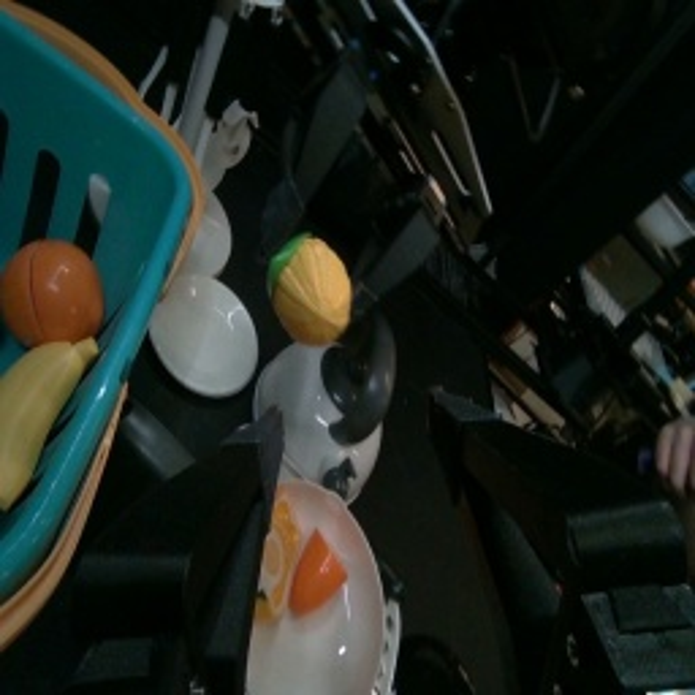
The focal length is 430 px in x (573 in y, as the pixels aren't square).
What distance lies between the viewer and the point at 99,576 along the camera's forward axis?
6.9 centimetres

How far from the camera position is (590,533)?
0.072 metres

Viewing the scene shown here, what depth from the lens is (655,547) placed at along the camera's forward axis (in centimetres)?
7.2

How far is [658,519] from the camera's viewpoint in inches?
2.87

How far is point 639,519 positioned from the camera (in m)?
0.073

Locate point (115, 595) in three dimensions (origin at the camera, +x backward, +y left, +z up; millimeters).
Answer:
(-69, 38, -30)

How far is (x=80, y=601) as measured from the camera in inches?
2.68

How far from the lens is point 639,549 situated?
7.2 centimetres

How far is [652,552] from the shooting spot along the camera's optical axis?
0.072 metres

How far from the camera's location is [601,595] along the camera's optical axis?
0.233ft

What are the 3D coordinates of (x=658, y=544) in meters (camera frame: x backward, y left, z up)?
(-0.072, -0.053, -0.025)
